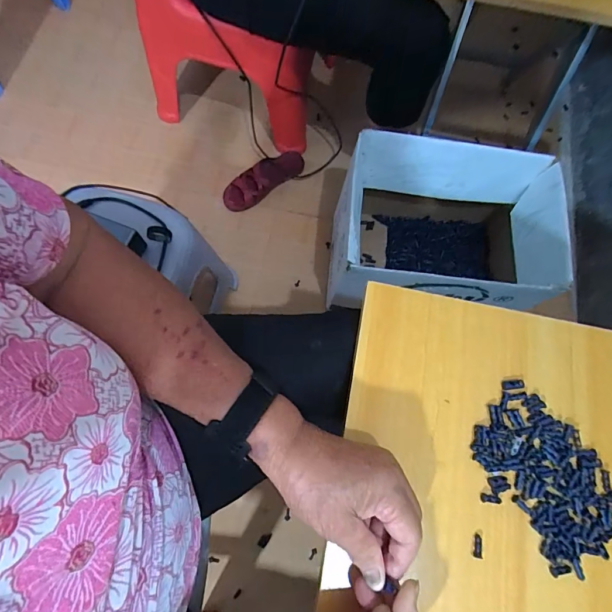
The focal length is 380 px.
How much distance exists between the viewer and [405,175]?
2.590 ft

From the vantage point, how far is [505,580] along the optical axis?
308 mm

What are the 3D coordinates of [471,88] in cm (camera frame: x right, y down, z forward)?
(50.4, -66.3, 116.6)

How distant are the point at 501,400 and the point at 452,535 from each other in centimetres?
12.3

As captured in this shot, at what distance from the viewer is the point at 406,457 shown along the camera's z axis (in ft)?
1.091

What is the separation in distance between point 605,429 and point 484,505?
0.136 metres

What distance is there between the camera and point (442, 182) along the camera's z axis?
803 mm

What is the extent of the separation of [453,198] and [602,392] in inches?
22.51

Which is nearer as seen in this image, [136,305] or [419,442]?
[136,305]

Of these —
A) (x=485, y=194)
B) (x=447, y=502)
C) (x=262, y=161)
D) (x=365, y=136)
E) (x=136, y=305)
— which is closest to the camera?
(x=136, y=305)

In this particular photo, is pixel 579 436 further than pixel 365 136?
No

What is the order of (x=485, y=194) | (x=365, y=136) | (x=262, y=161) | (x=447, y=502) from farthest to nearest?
1. (x=262, y=161)
2. (x=485, y=194)
3. (x=365, y=136)
4. (x=447, y=502)

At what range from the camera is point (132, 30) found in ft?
3.359

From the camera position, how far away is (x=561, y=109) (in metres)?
1.119

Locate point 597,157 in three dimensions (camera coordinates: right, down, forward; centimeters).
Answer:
(75.9, -38.7, 100.0)

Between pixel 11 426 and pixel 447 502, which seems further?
pixel 447 502

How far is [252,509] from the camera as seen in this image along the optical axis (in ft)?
2.509

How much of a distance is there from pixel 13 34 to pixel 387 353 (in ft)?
5.191

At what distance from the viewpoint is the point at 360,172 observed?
2.592ft

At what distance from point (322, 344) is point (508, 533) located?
8.77 inches

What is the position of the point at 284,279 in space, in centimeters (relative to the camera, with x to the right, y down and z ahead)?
(-5.2, -6.3, 91.0)

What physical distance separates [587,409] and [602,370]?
1.71 inches

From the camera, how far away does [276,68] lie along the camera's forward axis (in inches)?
31.41
